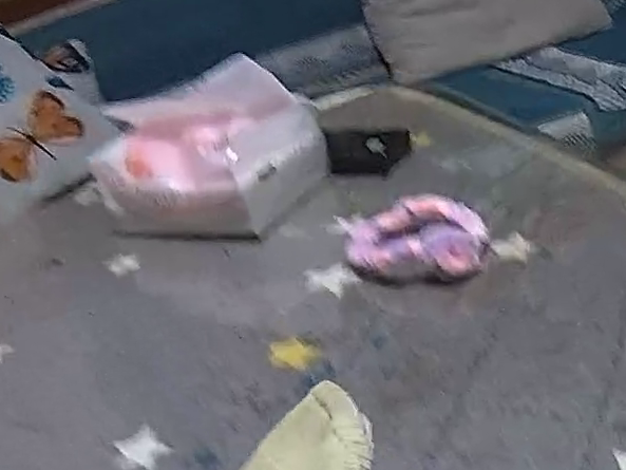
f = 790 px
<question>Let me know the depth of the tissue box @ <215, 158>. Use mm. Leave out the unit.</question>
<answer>420</answer>
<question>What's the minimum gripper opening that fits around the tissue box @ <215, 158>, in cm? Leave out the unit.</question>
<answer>14.1</answer>
